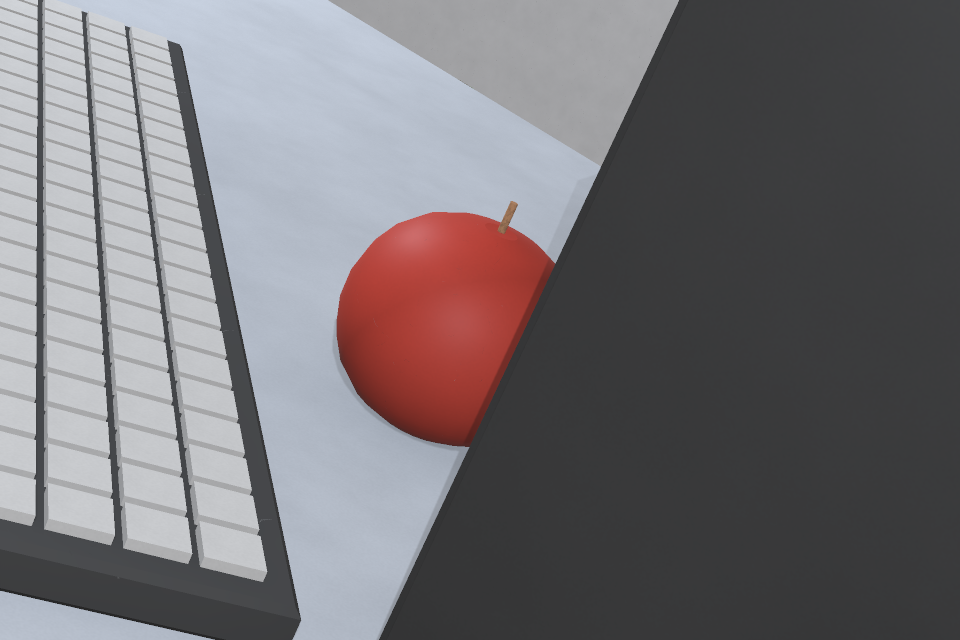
(1) Tell me the distance from the camera to point (925, 386). Use m. Leave out the unit.
Solution: 0.374
(2) Judging by depth only, is point (275, 337) nearer to the viewer than point (912, 402)? (Y/N)
Solution: N
(3) is point (910, 311) further away than 0.2 metres from cam
(Y/N)
Solution: Y
(4) From point (912, 402), how far is point (925, 386) in m? Leave out the unit.
Solution: 0.004
(5) How far away does point (918, 616) sit from the point where this was shot in m? Leave out the unit.
Solution: 0.383
(6) Depth reading at point (836, 102) in m? Leave out the unit.
Solution: 0.371
